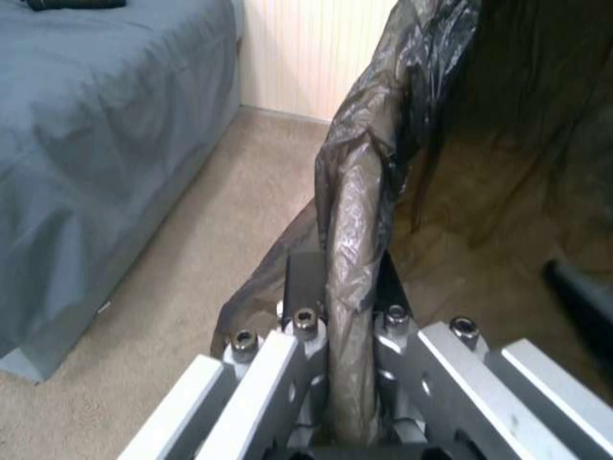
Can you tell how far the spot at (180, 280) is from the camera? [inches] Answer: It's roughly 23.9 inches from the lens.
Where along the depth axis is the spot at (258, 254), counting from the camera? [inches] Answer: The depth is 26.1 inches.
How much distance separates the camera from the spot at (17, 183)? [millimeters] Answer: It's about 338 millimeters away.
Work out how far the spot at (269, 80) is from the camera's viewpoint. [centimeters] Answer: 97.6 centimeters or so.
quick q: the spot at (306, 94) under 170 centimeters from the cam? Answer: yep
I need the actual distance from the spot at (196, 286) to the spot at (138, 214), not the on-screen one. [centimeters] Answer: Estimated: 14.7 centimeters.
